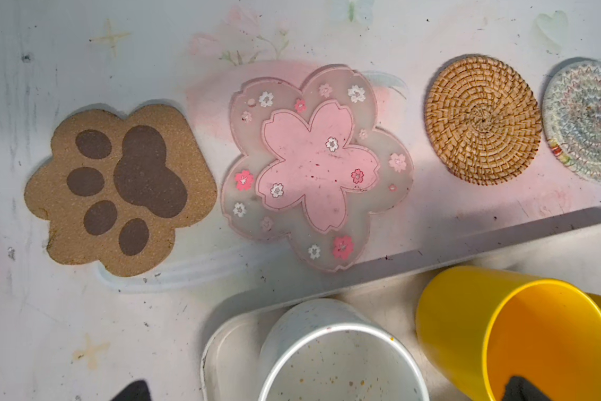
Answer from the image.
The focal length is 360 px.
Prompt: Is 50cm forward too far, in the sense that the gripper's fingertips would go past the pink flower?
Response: Yep

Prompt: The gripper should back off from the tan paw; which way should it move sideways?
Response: Right

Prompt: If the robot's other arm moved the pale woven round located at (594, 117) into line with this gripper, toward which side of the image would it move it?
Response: Left

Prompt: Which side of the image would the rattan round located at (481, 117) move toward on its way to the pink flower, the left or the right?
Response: Left

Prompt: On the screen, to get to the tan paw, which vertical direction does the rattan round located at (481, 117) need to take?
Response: Down

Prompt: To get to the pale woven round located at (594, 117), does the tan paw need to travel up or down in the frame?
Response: Up

